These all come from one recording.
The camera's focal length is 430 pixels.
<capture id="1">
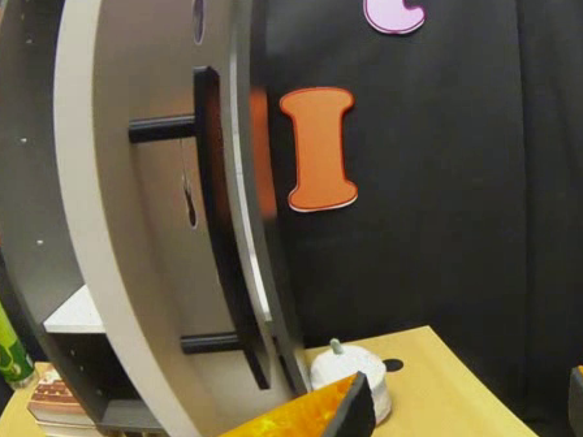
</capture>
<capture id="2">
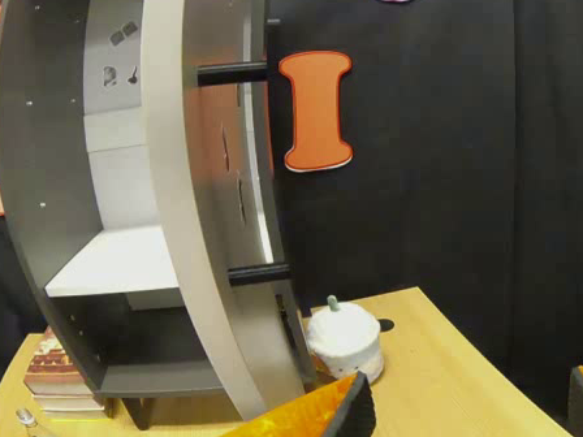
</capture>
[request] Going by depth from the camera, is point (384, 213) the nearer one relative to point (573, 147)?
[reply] No
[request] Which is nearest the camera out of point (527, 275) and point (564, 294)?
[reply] point (564, 294)
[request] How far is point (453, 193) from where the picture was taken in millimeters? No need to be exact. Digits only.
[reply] 1167
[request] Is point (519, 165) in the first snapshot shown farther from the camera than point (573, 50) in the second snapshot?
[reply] Yes
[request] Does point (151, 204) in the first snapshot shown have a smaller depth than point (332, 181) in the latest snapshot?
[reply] Yes
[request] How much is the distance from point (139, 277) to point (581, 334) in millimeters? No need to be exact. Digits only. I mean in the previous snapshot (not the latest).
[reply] 1178
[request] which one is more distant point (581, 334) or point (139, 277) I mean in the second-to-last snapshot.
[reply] point (581, 334)
